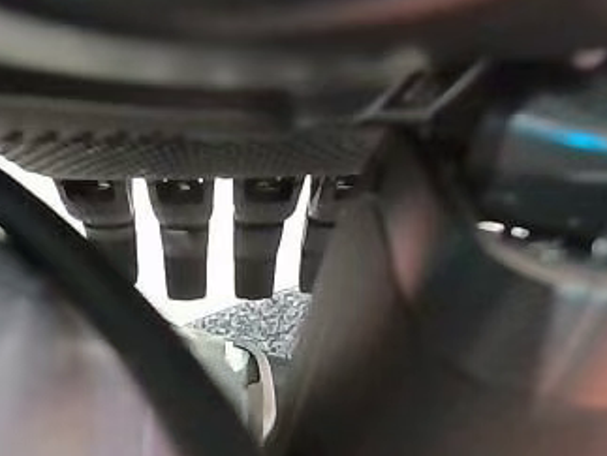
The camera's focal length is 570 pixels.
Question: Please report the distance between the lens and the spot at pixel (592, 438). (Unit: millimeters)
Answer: ~62 millimeters

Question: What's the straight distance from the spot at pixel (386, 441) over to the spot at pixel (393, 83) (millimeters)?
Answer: ~39 millimeters

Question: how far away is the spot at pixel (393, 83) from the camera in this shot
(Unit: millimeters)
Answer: ~65 millimeters

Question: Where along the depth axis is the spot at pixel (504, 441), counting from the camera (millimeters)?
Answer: ~60 millimeters

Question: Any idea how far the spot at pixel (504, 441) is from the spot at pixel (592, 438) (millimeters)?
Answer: ~9 millimeters

